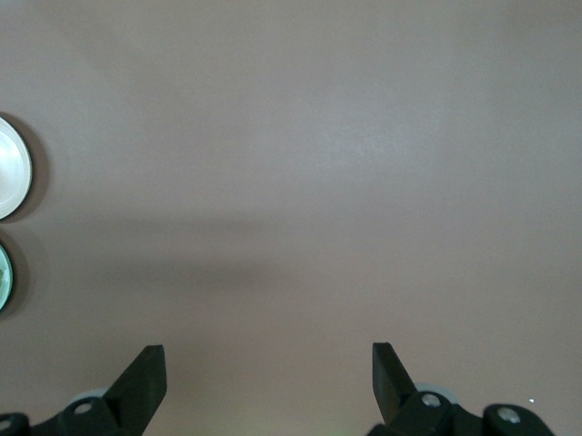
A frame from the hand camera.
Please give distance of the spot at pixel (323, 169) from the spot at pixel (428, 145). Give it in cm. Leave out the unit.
19.1

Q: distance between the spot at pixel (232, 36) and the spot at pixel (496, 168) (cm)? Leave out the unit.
51.8

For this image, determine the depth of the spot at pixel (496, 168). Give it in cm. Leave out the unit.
62.5

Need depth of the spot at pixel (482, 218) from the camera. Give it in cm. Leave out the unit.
63.8

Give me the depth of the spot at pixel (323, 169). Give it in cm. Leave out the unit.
62.6

